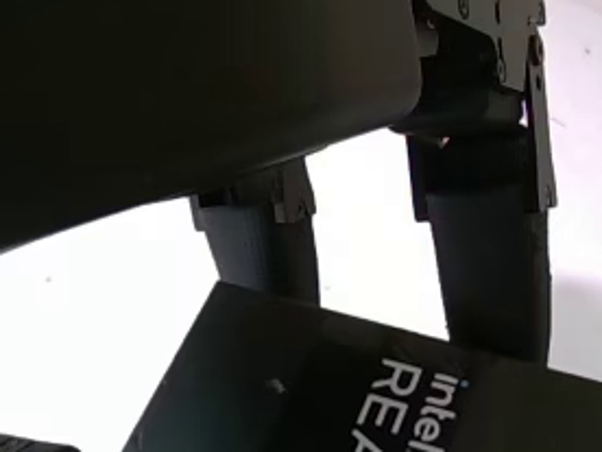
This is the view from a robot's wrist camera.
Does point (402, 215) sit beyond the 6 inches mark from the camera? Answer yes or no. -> yes
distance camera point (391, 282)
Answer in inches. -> approx. 12.6 inches
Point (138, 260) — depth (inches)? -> approx. 11.9 inches
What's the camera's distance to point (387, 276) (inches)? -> approx. 12.6 inches
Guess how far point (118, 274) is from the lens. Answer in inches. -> approx. 11.7 inches
